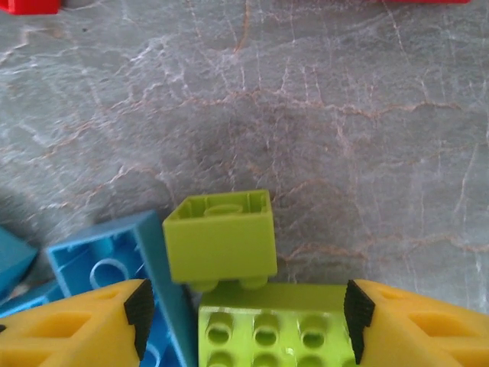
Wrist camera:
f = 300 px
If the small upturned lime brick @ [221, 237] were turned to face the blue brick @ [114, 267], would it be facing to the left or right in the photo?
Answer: left
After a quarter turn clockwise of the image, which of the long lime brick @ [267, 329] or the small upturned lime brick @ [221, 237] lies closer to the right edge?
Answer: the small upturned lime brick
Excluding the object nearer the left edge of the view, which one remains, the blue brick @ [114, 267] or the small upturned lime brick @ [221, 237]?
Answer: the small upturned lime brick
